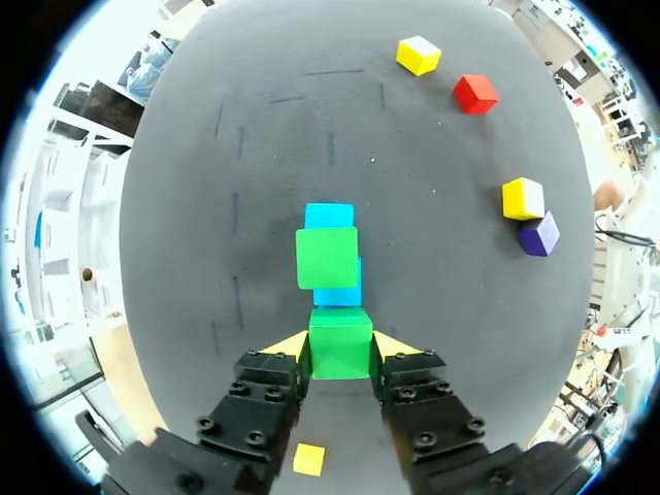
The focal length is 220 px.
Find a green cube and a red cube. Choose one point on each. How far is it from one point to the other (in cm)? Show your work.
Green cube: at (326, 252), depth ~ 10.4 cm
Red cube: at (475, 95), depth ~ 12.3 cm
Difference across the image ~ 18.4 cm
Depth difference = 12.3 - 10.4 = 1.9 cm
Total distance = sqrt(difference across the image**2 + depth difference**2) = sqrt(18.4**2 + 1.9**2) = 18.5 cm
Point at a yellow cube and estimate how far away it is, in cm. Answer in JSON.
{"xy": [523, 203], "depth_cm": 12.4}
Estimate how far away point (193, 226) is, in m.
0.172
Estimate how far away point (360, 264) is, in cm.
16.0
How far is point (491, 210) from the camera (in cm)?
15.5
